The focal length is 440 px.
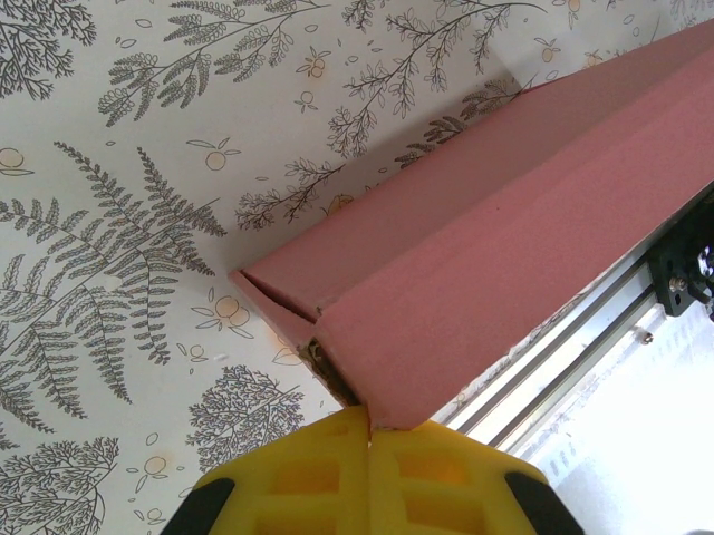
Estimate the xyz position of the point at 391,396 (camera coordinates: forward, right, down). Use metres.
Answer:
(0.088, 0.006, 0.026)

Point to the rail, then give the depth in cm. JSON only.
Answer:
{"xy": [579, 334], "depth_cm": 32.4}

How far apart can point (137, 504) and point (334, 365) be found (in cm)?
17.3

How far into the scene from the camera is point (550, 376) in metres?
0.317

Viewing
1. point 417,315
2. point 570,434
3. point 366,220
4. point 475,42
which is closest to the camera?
point 417,315

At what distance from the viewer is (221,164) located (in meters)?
0.192

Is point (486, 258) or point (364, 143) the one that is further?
point (364, 143)

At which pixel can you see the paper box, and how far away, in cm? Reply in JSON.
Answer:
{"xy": [503, 223], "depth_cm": 10.2}

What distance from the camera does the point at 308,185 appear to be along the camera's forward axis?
0.211 m

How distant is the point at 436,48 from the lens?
0.750ft

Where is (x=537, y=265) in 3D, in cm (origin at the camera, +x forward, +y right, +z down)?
(10.0, 4.1, -0.1)

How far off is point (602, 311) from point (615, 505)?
19.5cm

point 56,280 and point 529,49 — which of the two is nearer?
point 56,280

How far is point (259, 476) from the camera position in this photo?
0.213ft

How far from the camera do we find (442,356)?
9.1 centimetres

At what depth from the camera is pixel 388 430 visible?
3.14 inches

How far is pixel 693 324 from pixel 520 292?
40.0 cm

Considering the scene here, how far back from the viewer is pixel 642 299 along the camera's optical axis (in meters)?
0.353

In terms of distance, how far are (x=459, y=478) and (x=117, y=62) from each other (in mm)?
188
